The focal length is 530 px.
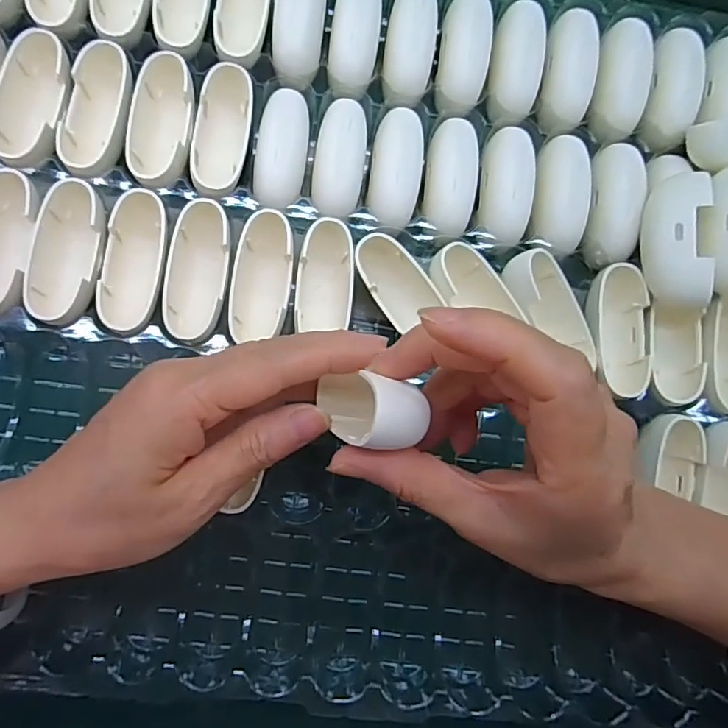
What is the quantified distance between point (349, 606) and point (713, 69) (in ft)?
1.182

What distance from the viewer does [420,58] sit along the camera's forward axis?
29.0cm

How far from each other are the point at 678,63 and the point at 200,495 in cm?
34.0

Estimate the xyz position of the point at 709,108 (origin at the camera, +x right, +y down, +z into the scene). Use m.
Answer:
(0.197, -0.146, 0.308)

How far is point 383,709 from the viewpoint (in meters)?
0.251

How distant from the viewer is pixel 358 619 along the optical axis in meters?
0.269

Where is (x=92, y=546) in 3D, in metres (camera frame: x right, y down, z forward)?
(-0.090, 0.060, 0.175)

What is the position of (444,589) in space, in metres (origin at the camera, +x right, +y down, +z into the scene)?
(0.041, 0.115, 0.279)

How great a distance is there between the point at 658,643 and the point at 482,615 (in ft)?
0.310

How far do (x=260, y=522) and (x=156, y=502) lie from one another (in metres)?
0.104

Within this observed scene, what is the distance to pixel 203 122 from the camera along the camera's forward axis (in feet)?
0.890

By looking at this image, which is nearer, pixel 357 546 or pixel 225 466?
pixel 225 466

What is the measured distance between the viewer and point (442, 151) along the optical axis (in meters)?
0.281

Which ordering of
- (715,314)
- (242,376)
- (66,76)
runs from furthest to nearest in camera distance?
(715,314) → (66,76) → (242,376)

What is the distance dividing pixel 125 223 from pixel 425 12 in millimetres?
196

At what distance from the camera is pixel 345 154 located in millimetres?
272

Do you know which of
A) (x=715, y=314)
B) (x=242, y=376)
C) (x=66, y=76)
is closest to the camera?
(x=242, y=376)

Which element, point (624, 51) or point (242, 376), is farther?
point (624, 51)

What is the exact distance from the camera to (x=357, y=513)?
27.5 centimetres

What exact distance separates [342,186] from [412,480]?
160mm

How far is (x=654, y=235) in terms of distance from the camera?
27.5 centimetres

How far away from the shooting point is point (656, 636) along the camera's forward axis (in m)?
0.291

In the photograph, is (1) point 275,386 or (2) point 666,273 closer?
(1) point 275,386
